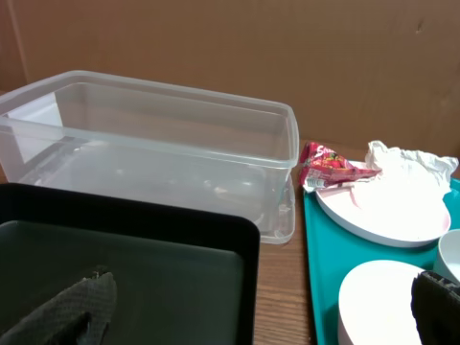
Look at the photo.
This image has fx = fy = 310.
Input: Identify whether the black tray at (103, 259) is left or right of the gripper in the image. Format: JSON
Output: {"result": "left"}
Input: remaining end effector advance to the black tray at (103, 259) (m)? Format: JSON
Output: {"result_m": 0.155}
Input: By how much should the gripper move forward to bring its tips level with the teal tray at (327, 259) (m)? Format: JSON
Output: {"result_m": 0.193}
